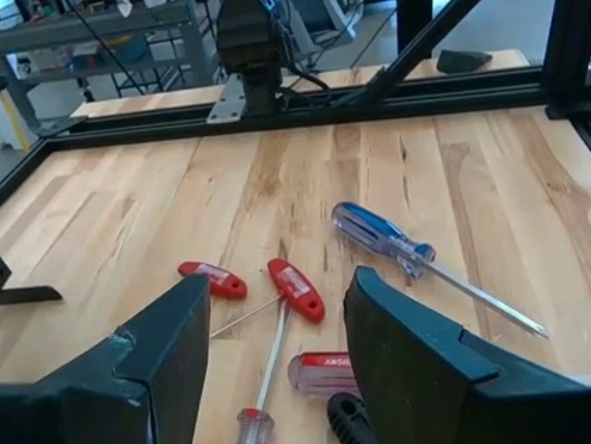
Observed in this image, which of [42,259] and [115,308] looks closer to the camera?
[115,308]

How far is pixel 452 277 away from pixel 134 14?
6.526ft

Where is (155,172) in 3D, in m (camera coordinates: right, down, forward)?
(-0.192, -0.068, 0.602)

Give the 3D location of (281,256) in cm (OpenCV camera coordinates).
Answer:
(-1.5, 3.3, 44.2)

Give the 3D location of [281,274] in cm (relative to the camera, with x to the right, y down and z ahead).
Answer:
(-1.4, 4.6, 40.2)

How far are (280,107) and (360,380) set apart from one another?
1.905 ft

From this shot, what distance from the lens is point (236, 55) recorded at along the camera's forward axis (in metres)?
0.579

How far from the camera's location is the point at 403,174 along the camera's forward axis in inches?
20.40

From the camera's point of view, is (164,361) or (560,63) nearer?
(164,361)

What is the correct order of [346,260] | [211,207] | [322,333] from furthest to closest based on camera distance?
[211,207] > [346,260] > [322,333]

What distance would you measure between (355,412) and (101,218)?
0.389 m

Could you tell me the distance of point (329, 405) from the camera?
30.1 centimetres

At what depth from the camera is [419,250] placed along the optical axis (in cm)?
39.2

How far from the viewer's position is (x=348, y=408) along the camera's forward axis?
29.8 centimetres

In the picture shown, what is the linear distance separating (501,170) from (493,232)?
0.101 metres

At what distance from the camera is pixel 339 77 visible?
730 millimetres

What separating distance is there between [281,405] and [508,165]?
34.9cm

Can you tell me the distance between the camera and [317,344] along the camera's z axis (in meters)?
0.360

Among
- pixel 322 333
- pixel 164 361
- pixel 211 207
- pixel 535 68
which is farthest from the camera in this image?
pixel 535 68

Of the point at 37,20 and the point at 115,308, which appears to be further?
the point at 37,20

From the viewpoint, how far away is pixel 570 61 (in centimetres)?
55.1

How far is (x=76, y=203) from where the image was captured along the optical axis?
0.574 m

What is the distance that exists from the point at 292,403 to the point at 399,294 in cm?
25.4
